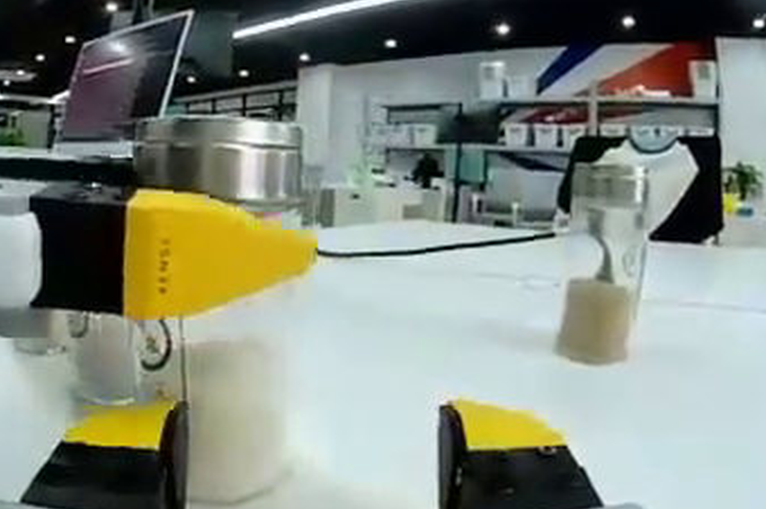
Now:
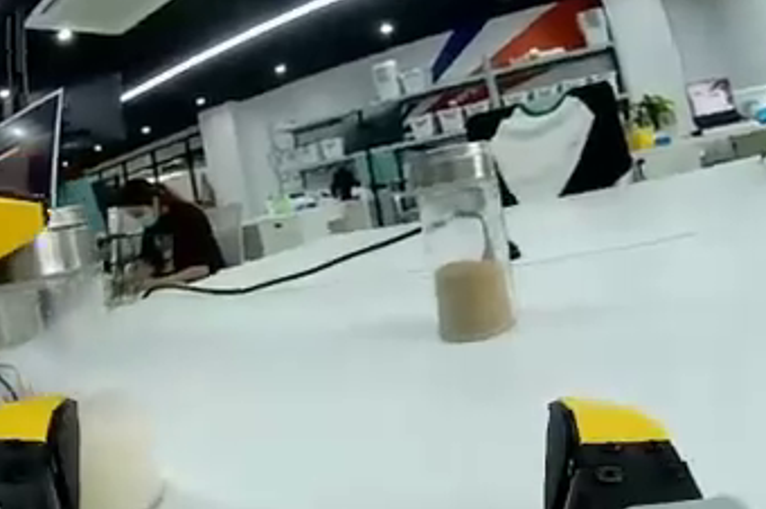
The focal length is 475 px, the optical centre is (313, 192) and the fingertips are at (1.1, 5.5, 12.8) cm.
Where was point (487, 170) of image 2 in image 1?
[643, 196]
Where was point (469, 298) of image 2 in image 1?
[594, 320]
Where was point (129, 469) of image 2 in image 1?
[257, 436]
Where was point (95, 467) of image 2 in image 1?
[218, 431]
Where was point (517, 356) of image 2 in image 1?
[631, 388]
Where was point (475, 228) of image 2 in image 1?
[594, 249]
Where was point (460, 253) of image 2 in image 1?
[582, 271]
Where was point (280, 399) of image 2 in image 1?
[405, 382]
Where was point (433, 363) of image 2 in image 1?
[552, 378]
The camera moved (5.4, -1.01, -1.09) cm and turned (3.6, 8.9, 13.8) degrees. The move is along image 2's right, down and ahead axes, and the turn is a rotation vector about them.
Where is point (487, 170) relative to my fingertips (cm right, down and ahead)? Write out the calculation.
Same point in image 1: (643, 196)
Lens distortion: too large to triangulate
Estimated depth ≈ 28.1 cm
Right of the camera ≈ 10.9 cm
Down from the camera ≈ -1.4 cm
Offset = (right, down, depth) − fingertips = (10.9, -1.4, 28.1) − (1.1, 5.5, 12.8) = (9.8, -6.9, 15.3) cm
Between the fingers? no
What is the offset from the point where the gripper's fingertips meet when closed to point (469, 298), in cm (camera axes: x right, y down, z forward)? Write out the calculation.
Same point in image 1: (594, 320)
Lens distortion: too large to triangulate
Estimated depth ≈ 27.8 cm
Right of the camera ≈ 9.7 cm
Down from the camera ≈ 6.6 cm
Offset = (right, down, depth) − fingertips = (9.7, 6.6, 27.8) − (1.1, 5.5, 12.8) = (8.6, 1.1, 15.0) cm
Between the fingers? no
